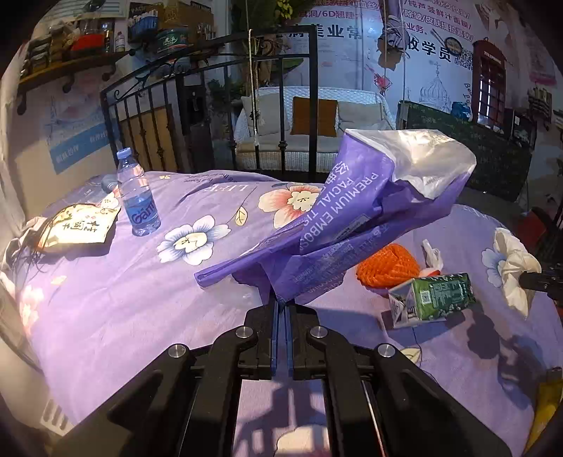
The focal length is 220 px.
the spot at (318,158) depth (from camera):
48.2 in
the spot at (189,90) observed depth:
43.8 in
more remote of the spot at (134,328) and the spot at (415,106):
the spot at (415,106)
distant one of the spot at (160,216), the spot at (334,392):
the spot at (160,216)
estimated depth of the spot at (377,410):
1.8 in
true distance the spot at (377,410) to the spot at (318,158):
51.3 in
